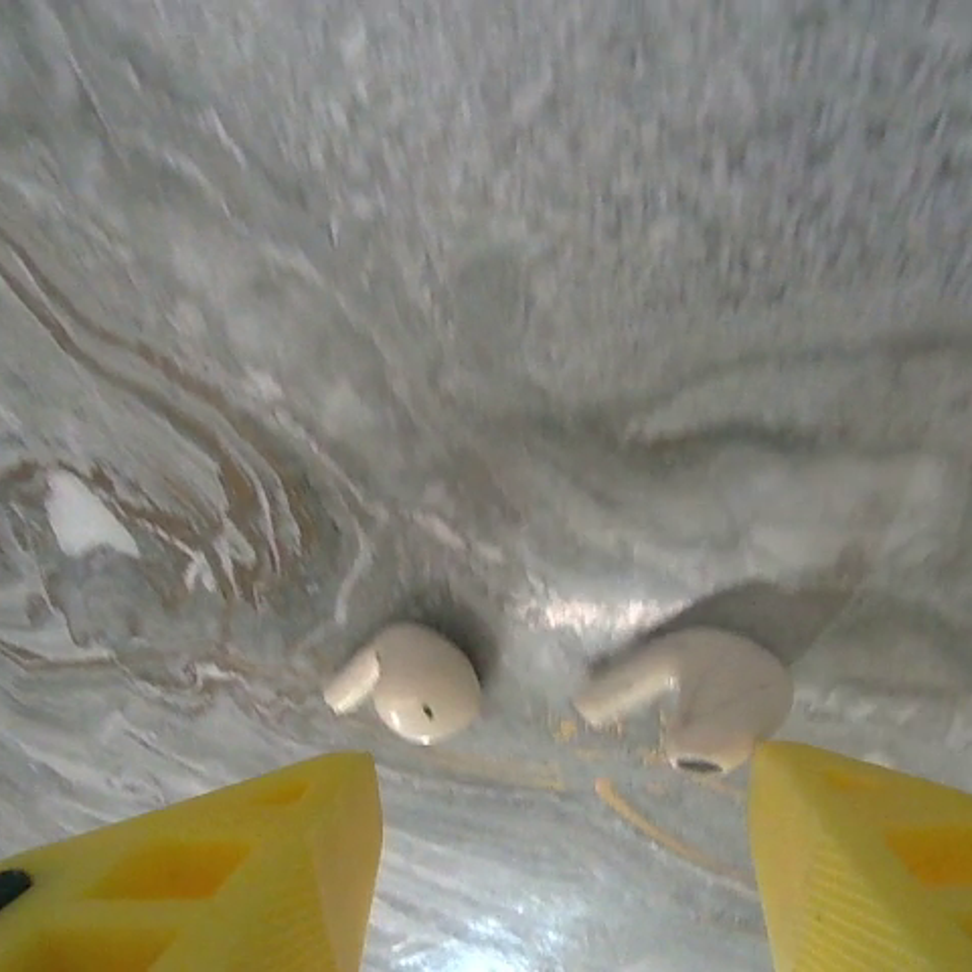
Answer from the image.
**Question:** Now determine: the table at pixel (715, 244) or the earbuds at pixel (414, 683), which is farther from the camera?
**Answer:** earbuds

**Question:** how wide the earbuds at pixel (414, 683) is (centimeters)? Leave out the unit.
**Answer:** 1.6

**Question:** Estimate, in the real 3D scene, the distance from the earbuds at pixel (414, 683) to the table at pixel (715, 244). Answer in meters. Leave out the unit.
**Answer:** 0.072

